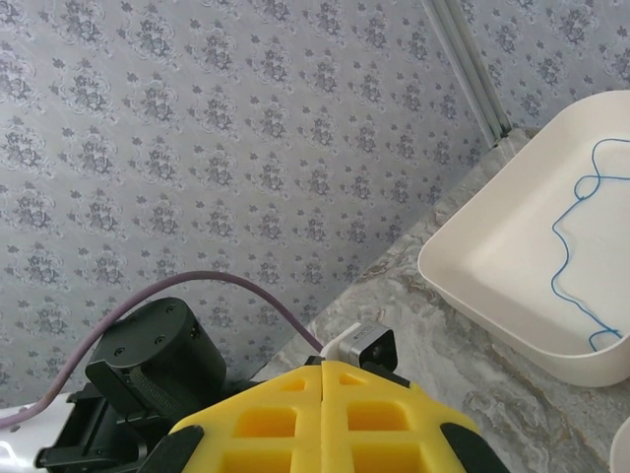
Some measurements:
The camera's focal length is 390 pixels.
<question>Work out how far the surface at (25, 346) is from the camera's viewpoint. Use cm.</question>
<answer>approx. 58.4 centimeters</answer>
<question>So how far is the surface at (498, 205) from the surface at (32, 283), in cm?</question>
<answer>approx. 68.7 centimeters</answer>
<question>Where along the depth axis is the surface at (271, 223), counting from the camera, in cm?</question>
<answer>approx. 67.0 centimeters</answer>
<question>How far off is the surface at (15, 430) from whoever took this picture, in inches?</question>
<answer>approx. 10.7 inches</answer>
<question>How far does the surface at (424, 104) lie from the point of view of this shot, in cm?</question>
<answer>approx. 71.0 centimeters</answer>
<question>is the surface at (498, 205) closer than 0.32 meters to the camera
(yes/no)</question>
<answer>no</answer>
